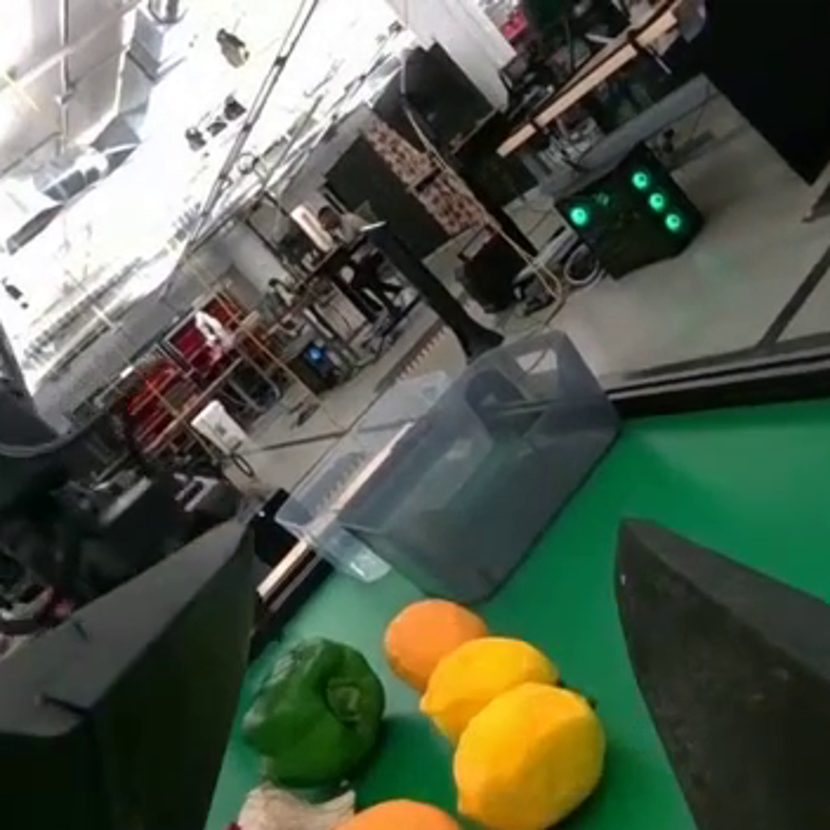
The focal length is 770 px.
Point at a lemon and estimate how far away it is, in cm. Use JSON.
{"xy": [491, 663], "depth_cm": 37.6}
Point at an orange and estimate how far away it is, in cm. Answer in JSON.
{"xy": [432, 626], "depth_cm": 44.5}
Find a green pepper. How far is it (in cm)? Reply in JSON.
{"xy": [312, 720], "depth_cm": 45.2}
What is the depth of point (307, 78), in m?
4.736
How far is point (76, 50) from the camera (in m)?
4.056
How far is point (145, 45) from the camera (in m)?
4.539
